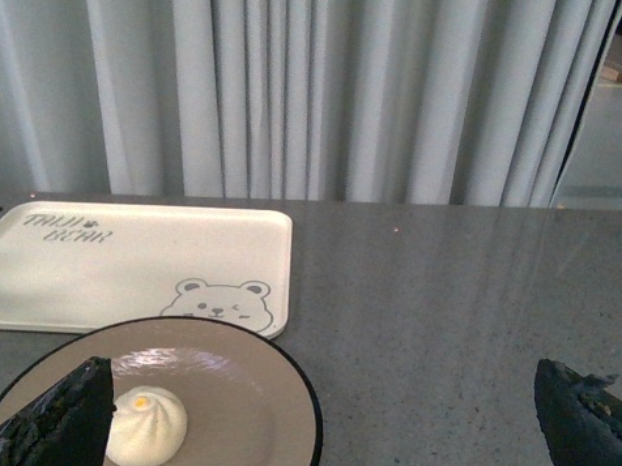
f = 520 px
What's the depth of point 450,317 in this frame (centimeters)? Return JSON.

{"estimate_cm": 52.4}

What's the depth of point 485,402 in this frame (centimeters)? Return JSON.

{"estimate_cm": 42.0}

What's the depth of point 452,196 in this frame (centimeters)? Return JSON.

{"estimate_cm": 78.8}

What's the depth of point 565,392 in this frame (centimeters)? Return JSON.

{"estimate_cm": 9.2}

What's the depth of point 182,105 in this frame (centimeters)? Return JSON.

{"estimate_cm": 69.0}

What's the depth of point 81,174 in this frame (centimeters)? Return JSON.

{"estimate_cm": 76.1}

